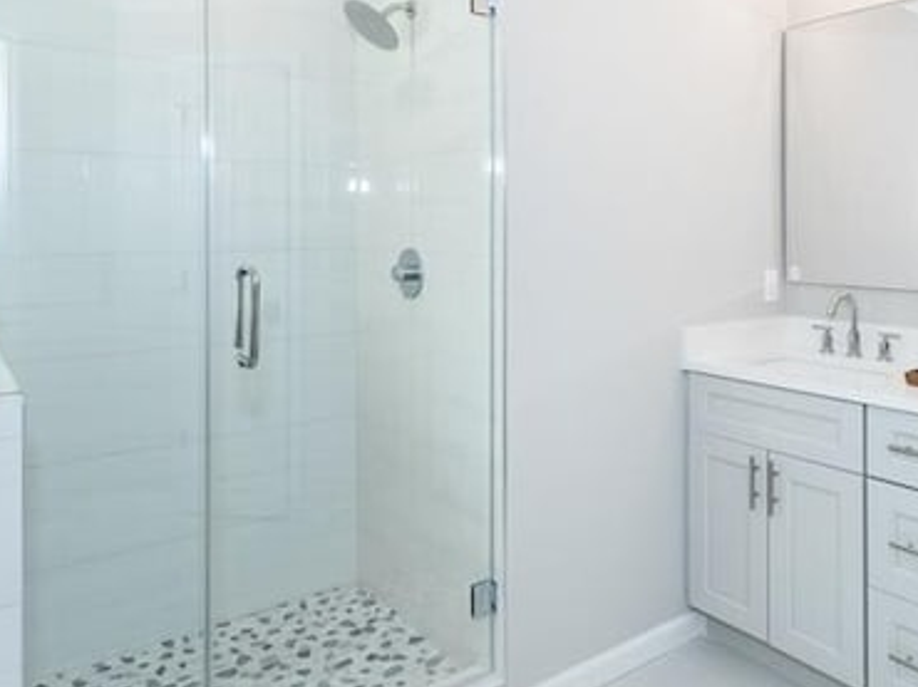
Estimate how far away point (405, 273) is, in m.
2.48
